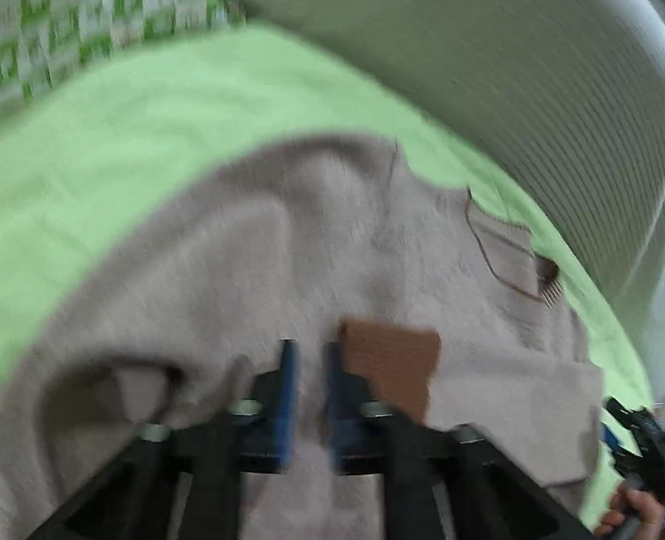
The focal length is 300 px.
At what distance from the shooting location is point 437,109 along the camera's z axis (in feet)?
0.963

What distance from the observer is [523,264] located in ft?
0.755

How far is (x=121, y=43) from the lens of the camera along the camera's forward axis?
6.39 inches

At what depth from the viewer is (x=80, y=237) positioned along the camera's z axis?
146 mm

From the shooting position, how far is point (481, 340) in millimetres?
199

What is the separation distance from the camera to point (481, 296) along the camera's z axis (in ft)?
0.715

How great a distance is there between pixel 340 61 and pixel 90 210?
0.970 ft

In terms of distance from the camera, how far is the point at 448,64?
0.822 feet

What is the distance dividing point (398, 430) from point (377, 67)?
341mm

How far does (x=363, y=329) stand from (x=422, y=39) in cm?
29.5

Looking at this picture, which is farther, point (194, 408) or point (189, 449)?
point (194, 408)

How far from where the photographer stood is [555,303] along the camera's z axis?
0.831 feet

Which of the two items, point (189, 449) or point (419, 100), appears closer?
point (189, 449)

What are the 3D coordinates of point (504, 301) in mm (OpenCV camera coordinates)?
(143, 27, 224)

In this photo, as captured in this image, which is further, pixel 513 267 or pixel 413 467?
pixel 513 267

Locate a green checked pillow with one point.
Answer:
[75, 18]

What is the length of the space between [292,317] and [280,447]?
8.4cm

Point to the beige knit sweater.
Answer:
(241, 277)

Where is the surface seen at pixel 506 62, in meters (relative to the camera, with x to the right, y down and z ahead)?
(0.184, -0.212, 0.221)
